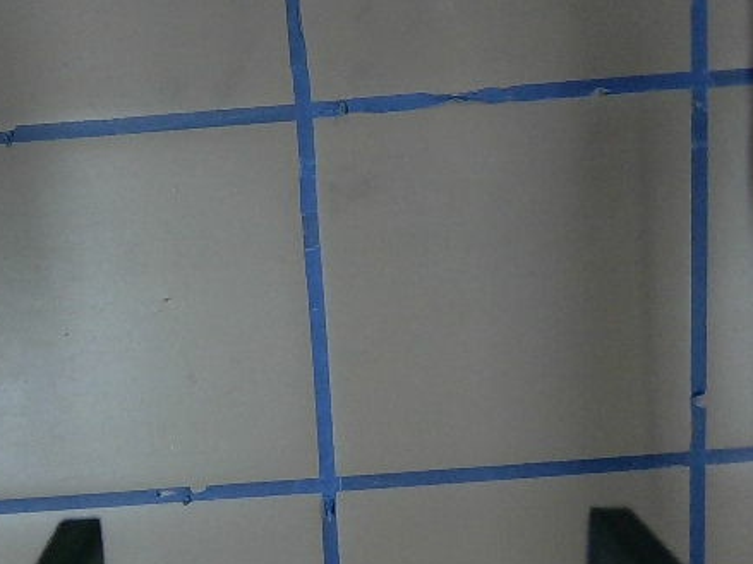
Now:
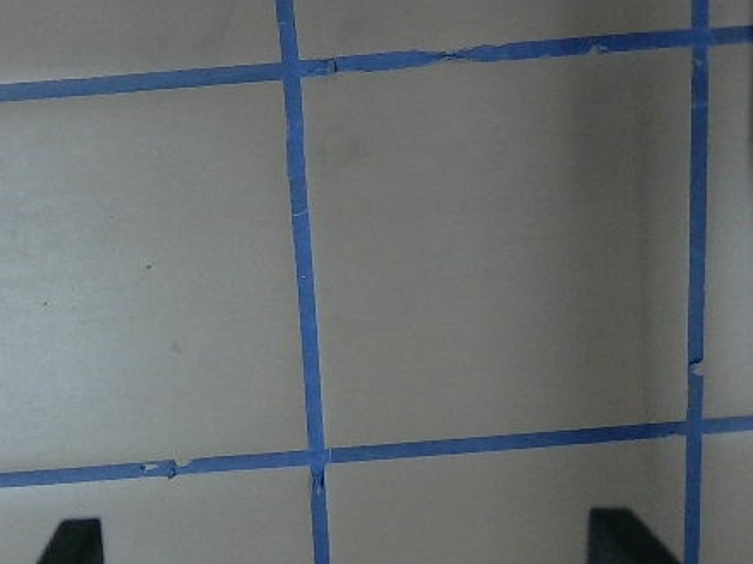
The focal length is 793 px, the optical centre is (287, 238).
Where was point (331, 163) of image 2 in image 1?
[342, 201]
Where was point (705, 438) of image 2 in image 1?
[709, 468]
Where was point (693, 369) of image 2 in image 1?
[696, 401]
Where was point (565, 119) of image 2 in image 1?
[568, 158]
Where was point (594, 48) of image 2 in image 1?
[596, 91]
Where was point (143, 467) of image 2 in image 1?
[159, 493]
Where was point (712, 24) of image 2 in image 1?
[711, 67]
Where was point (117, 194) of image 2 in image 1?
[136, 230]
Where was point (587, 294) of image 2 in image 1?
[591, 327]
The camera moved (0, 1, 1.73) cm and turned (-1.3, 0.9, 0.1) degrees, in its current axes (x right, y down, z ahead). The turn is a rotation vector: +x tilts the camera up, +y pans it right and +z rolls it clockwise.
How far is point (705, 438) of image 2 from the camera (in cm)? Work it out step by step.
Same point in image 1: (709, 468)
Lens distortion: small
Without the rotation = (709, 468) rotated by (1.3, -0.9, -0.1) degrees = (691, 446)
Shift in x = 691 − 705 = -14 px
Pixels from centre = 691 − 287 = 404 px
Depth = (focal length × move right − pixels from centre × move ahead) / shift = (793 × 0 − 404 × 1.73) / (-14) = (0 − 698.92) / (-14) = -698.92 / (-14) = 49.9 cm
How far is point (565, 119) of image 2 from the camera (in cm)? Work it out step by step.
Same point in image 1: (568, 158)
Lens distortion: small
Without the rotation = (568, 158) rotated by (1.3, -0.9, -0.1) degrees = (555, 140)
Shift in y = 140 − 119 = 21 px
Pixels from centre = 140 − 238 = -98 px
Depth = (focal length × move down − pixels from centre × move ahead) / shift = (793 × 1 − (-98) × 1.73) / 21 = (793 − (-169.54)) / 21 = 962.54 / 21 = 45.8 cm
